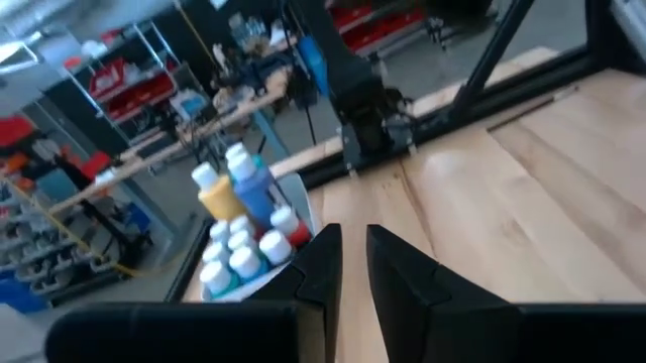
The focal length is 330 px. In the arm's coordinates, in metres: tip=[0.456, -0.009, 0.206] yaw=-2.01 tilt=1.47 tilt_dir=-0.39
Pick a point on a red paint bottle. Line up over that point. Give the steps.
Red paint bottle: pixel (286, 222)
Going straight down, the gripper lands: below the image
Gap right in the image ≈ -0.107 m
Gap up in the image ≈ 0.216 m
Image right, in the arm's axes = (cos(yaw), sin(yaw)) = (cos(-2.01), sin(-2.01)) = (-0.425, -0.905)
Image up, in the arm's axes = (-sin(yaw), cos(yaw)) = (0.905, -0.425)
Move = gap right × image right + gap up × image up = -0.107 × (-0.425, -0.905) + 0.216 × (0.905, -0.425) = (0.241, 0.005) m
Target = tip + move = (0.456, -0.009) + (0.241, 0.005) = (0.697, -0.004) m
Length of the move = √(0.241² + 0.005²) = 0.241 m
Lined up before the move (within 0.02 m)? 0.241 ≥ 0.02, so no
